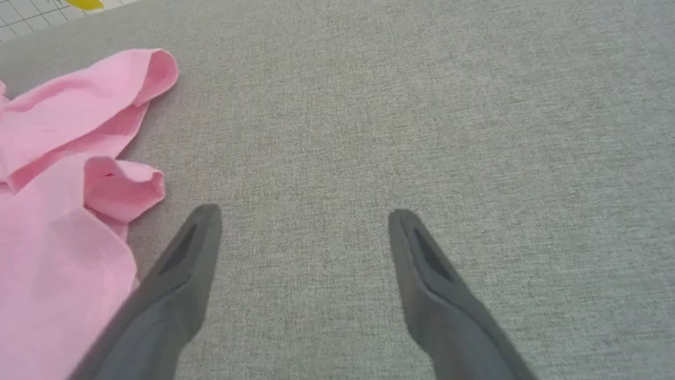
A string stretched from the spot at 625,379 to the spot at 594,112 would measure 10.6 centimetres.
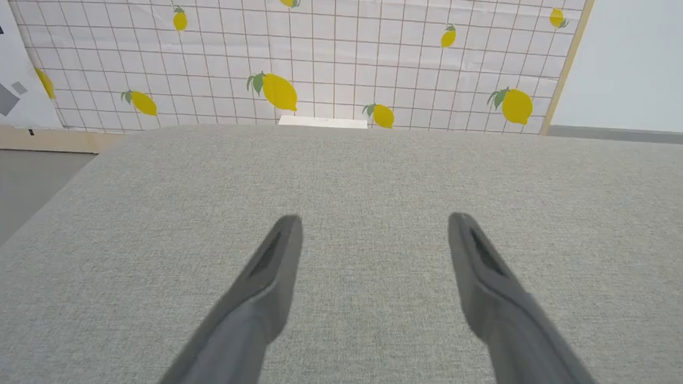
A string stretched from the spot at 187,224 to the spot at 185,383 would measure 24.5 centimetres.
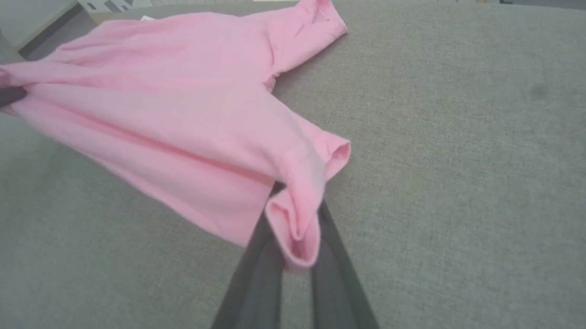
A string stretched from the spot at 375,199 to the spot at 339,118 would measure 7.4 centimetres.
